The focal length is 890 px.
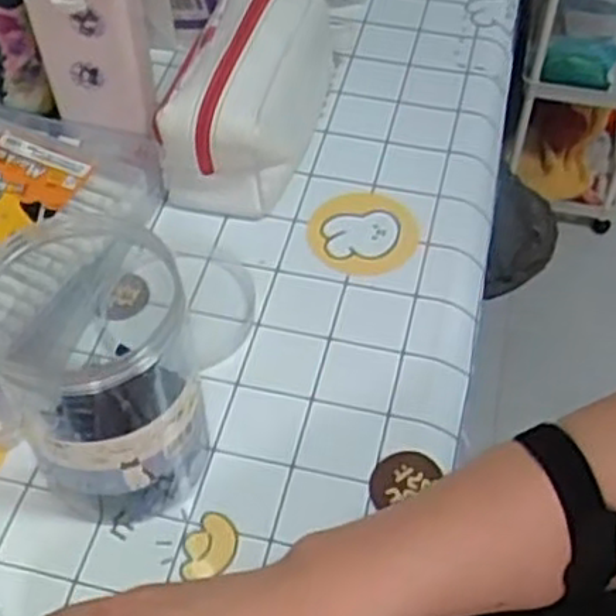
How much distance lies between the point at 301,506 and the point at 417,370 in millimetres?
124

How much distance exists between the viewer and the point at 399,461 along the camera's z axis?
535 millimetres

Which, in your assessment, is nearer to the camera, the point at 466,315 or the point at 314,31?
the point at 466,315

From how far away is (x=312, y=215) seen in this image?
66.6 centimetres

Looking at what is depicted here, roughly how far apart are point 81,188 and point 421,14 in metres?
0.392

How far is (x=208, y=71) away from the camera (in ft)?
2.100

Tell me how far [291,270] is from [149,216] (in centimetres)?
11.7

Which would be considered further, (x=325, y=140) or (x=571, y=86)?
(x=571, y=86)

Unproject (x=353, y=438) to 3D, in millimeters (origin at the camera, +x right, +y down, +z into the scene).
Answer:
(29, 81, 546)

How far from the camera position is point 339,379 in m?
0.574

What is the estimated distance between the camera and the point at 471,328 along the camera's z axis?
0.614 m

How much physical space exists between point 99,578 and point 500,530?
0.225m

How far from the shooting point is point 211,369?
57.6 cm

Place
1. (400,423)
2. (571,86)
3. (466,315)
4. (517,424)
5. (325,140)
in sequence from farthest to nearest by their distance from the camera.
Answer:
1. (517,424)
2. (571,86)
3. (325,140)
4. (466,315)
5. (400,423)

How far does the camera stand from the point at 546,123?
1715 mm

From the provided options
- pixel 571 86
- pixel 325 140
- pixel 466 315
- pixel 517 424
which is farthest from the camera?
pixel 517 424

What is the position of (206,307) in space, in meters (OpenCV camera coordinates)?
(-0.069, 0.000, 0.610)

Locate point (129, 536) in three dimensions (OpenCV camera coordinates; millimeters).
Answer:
(-102, 131, 503)

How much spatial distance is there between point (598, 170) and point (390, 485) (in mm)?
1416

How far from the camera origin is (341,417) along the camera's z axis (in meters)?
0.557

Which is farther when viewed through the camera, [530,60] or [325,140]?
[530,60]

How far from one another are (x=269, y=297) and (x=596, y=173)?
1.343 m

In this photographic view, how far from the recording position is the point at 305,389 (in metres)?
0.569
